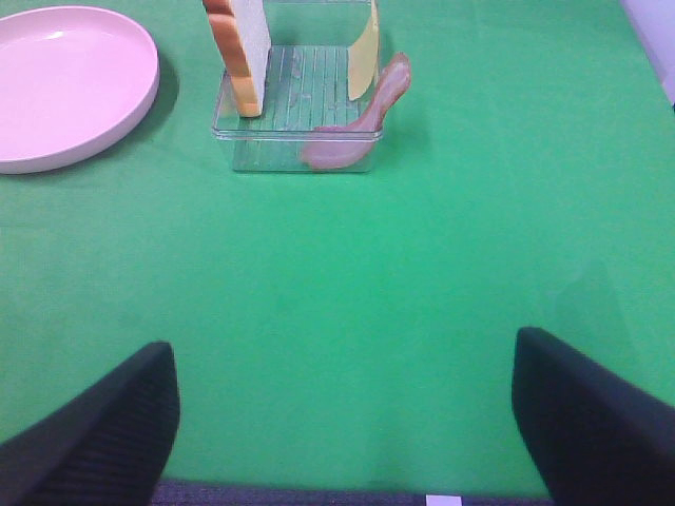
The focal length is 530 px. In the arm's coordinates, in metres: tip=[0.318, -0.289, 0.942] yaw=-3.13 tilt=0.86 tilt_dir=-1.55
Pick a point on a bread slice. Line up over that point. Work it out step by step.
Bread slice: at (237, 21)
Where the gripper would land: (331, 463)
Offset right in the image ≈ -0.071 m
Offset up in the image ≈ 0.302 m
Image right, in the arm's axes = (cos(yaw), sin(yaw)) = (cos(-3.13), sin(-3.13)) = (-1.000, -0.012)
Image up, in the arm's axes = (-sin(yaw), cos(yaw)) = (0.012, -1.000)
Move = offset right * image right + offset up * image up = -0.071 * (-1.000, -0.012) + 0.302 * (0.012, -1.000) = (0.075, -0.301) m
New position = tip + move = (0.318, -0.289) + (0.075, -0.301) = (0.393, -0.590) m
Distance to move = sqrt(0.075^2 + (-0.301)^2) = 0.310 m
Lined up before the move (within 0.02 m)? 0.310 >= 0.02, so no
